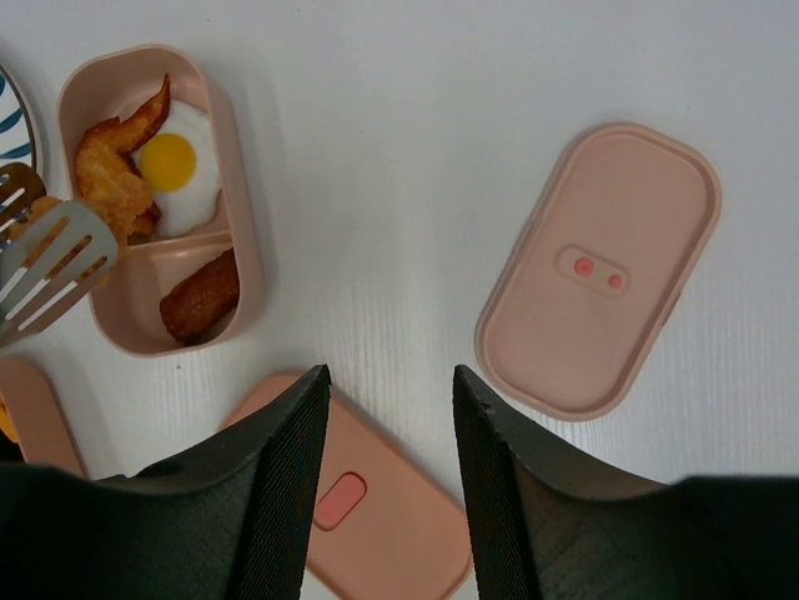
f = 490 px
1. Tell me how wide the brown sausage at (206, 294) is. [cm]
Approximately 3.4 centimeters.
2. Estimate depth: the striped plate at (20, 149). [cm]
I'd estimate 34.2 centimeters.
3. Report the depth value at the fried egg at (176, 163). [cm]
Its depth is about 32.6 centimeters.
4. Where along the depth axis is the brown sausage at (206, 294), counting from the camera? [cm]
Estimated at 31.5 centimeters.
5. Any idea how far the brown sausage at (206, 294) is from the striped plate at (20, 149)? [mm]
I'd say 179 millimeters.
